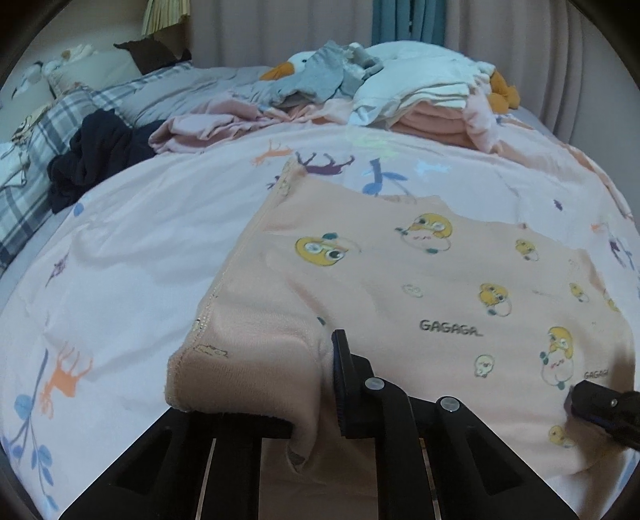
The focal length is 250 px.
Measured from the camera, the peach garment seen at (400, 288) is 13.8 centimeters away.
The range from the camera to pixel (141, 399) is 10.3 centimeters.
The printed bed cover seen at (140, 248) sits 19.1 centimeters from the camera.
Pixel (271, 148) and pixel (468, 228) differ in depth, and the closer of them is pixel (468, 228).
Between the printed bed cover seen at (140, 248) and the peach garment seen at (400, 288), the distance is 22.7 centimeters.
